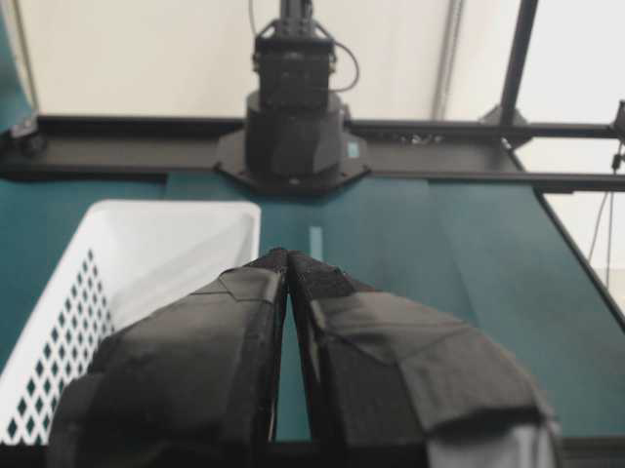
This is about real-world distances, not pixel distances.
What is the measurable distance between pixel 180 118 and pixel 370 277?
1.470ft

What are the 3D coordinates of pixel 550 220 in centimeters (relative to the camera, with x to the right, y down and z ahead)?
(27.9, -1.0, 69.6)

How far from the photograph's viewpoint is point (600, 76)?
1469 mm

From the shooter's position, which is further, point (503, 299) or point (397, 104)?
point (397, 104)

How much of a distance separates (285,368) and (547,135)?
62.5 centimetres

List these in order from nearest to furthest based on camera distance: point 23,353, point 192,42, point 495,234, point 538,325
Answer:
point 23,353 < point 538,325 < point 495,234 < point 192,42

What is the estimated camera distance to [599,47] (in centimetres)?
143.1

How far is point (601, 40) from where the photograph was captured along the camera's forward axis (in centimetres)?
142.2

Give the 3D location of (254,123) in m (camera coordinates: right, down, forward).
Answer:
(-0.056, -0.127, 0.740)

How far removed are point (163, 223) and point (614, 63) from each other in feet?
4.392

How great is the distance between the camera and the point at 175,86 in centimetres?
147.5

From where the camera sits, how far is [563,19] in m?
1.395

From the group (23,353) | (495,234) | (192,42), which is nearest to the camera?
(23,353)

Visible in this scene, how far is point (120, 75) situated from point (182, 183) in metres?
0.820

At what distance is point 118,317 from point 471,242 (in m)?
0.364

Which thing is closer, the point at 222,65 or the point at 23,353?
the point at 23,353

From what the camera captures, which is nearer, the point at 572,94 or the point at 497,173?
the point at 497,173

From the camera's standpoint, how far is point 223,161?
0.787 meters

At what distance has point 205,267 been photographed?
1.683ft

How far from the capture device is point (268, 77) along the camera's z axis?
2.262 feet

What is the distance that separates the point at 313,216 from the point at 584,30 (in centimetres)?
104.8

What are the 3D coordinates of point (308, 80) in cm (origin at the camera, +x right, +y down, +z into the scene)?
(0.8, -16.8, 69.6)

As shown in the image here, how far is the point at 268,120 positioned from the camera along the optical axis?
0.725 metres
